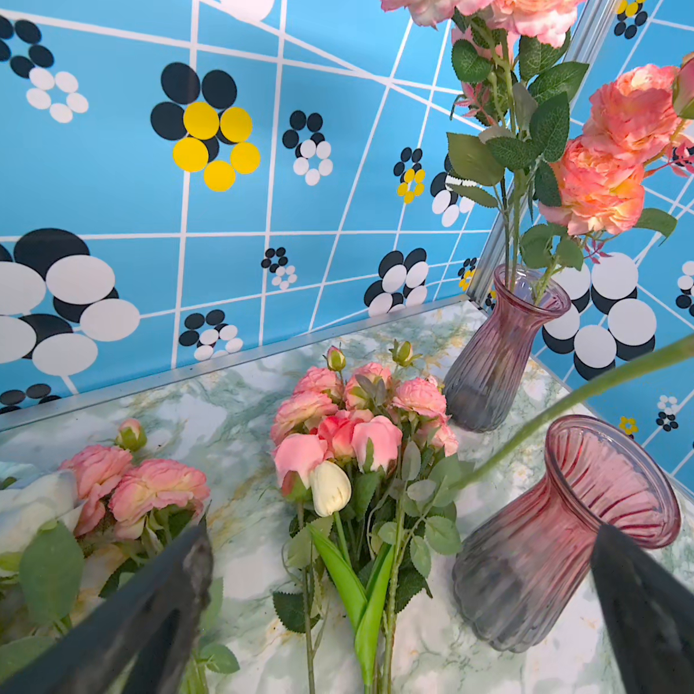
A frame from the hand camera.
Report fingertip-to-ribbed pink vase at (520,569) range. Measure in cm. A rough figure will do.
30cm
